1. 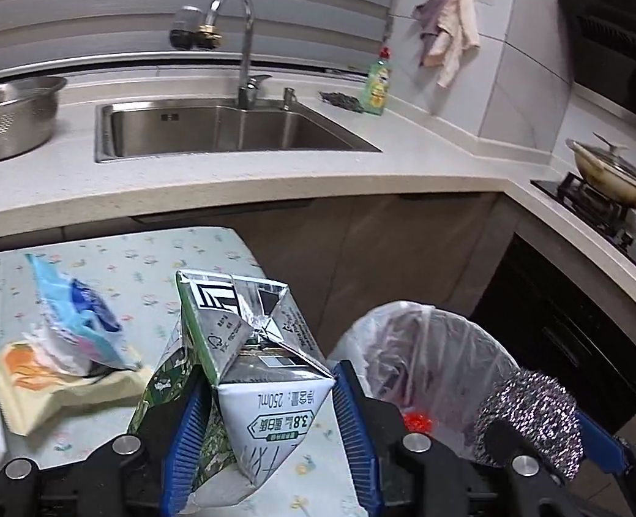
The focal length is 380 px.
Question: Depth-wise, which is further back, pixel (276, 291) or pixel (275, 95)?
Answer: Pixel (275, 95).

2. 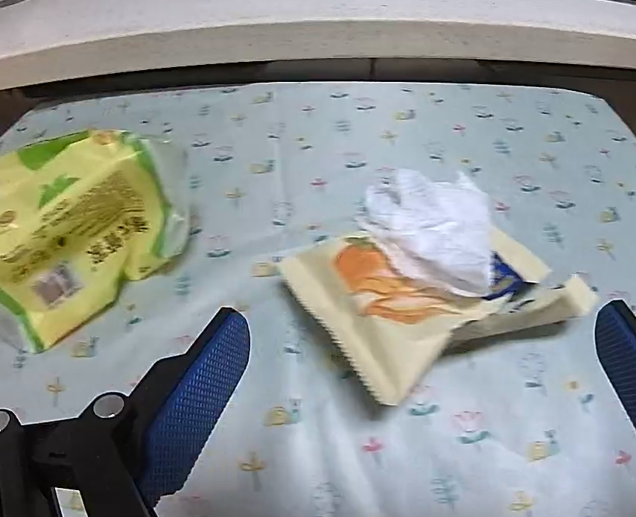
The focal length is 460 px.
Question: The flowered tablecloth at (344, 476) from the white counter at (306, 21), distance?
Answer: 353 mm.

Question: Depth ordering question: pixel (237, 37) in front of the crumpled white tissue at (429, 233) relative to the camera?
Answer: No.

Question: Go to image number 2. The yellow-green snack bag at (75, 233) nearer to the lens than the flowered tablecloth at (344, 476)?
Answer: No.

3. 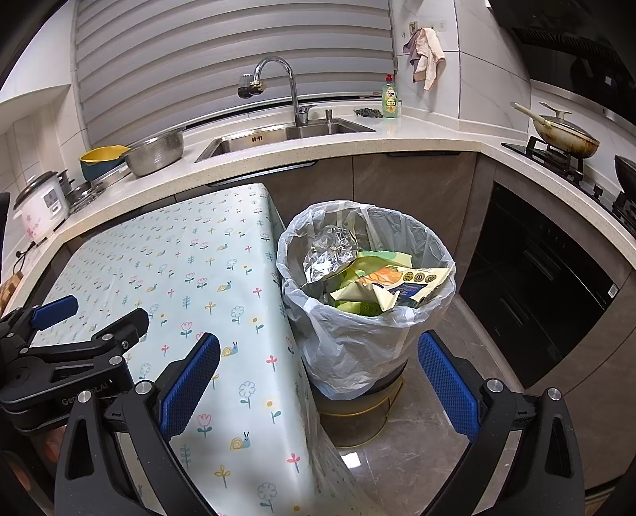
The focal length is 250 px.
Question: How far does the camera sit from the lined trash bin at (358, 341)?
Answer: 265 mm.

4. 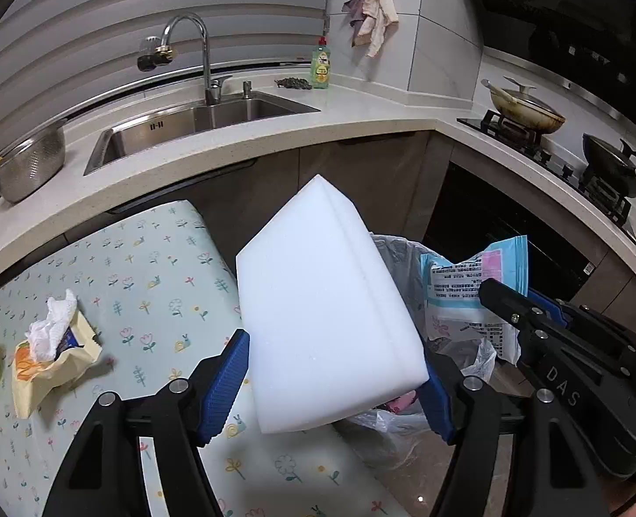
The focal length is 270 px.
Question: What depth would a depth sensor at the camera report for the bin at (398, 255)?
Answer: 368 mm.

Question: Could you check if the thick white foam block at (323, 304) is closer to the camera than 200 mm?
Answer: Yes.

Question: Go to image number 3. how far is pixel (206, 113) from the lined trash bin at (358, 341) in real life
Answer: 1182 mm.

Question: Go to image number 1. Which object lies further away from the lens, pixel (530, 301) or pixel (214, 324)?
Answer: Pixel (530, 301).

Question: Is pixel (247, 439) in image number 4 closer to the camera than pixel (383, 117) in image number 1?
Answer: Yes.

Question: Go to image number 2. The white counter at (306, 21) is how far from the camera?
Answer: 368 mm.

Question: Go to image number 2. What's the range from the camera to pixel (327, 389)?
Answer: 245 mm.

